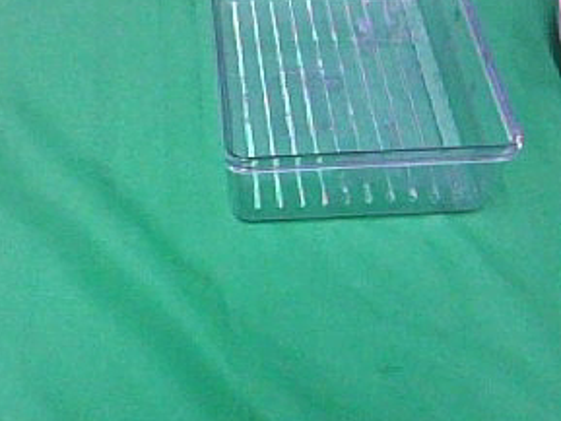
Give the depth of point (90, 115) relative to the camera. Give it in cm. 50.2
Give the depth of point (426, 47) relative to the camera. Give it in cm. 54.6
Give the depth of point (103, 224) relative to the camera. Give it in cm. 45.5
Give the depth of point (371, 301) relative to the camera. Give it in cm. 43.7
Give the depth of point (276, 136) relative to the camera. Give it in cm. 49.8
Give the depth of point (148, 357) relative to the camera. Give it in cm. 41.0
